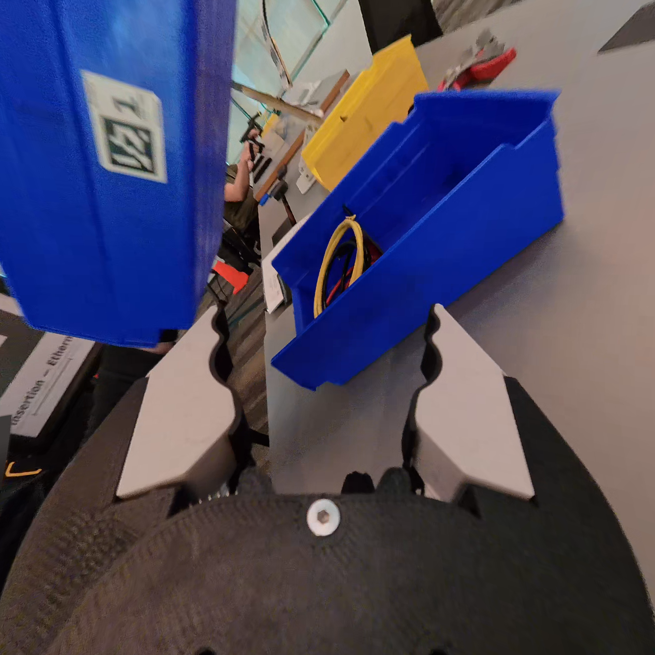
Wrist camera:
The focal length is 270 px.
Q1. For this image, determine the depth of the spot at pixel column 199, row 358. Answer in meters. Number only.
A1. 0.092

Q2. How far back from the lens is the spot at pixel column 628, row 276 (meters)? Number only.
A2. 0.181

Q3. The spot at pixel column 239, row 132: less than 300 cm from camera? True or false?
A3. False.

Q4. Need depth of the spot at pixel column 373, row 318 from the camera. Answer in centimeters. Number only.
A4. 24.9

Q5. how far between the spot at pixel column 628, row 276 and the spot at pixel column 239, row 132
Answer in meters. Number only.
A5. 4.783

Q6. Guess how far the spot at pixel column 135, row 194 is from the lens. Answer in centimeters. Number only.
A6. 15.9

